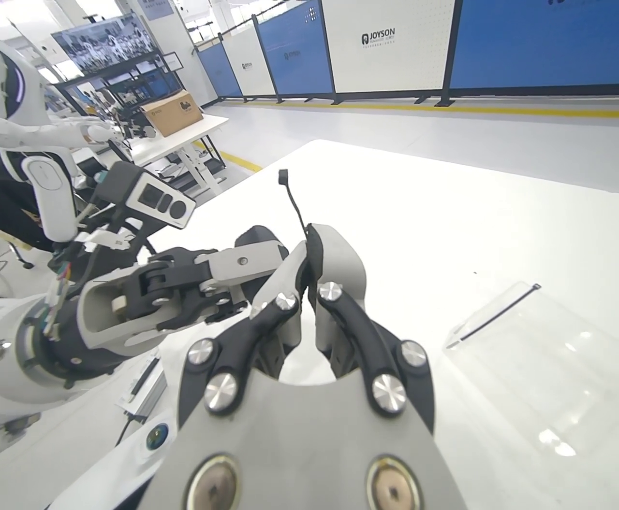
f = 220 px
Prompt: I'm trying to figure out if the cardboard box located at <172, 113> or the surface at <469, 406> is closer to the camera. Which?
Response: surface at <469, 406>

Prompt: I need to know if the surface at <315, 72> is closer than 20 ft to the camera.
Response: Yes

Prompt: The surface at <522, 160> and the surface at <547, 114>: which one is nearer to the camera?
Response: surface at <522, 160>

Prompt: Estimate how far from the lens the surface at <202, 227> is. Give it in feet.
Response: 1.6

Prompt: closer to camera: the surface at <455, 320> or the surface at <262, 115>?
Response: surface at <455, 320>

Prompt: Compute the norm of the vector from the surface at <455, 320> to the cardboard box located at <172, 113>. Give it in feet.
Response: 6.0

